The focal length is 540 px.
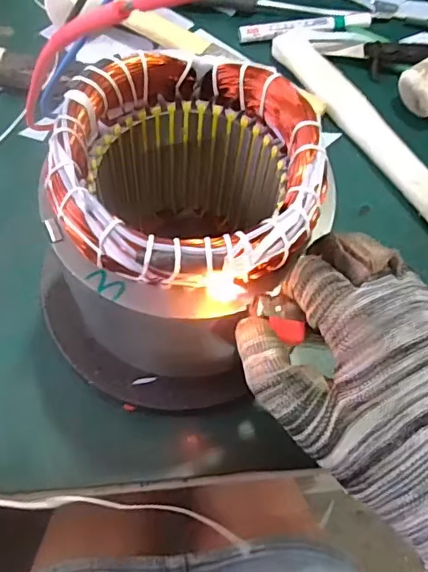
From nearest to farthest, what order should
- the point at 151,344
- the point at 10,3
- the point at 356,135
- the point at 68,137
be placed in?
the point at 68,137, the point at 151,344, the point at 356,135, the point at 10,3

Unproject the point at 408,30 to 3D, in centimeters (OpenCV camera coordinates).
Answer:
(20.9, -27.3, 56.6)

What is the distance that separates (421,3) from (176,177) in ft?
1.367

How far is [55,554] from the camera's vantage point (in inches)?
20.59

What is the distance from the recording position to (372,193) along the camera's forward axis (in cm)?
46.5

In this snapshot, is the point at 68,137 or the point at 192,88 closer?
the point at 68,137

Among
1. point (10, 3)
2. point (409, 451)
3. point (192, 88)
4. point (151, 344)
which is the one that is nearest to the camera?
point (409, 451)

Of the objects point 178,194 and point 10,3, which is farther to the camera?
point 10,3

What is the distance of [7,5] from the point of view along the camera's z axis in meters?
0.556

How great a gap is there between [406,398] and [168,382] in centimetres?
17.8

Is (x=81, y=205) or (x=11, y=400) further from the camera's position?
(x=11, y=400)

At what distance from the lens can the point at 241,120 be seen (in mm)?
308

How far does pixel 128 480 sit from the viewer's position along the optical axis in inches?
14.29

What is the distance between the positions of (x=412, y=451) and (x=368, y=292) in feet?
0.213

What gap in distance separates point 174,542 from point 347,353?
37.7 cm

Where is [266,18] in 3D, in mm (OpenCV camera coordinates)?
(58, -293, 569)

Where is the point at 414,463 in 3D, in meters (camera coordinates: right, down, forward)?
(0.080, 0.070, 0.229)

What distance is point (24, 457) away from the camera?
0.353m

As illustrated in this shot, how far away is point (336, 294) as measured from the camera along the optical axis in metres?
0.238

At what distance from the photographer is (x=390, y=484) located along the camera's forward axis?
0.759 feet

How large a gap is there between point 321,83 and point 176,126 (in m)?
0.238

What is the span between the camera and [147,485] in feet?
1.196

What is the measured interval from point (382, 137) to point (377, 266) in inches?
10.75
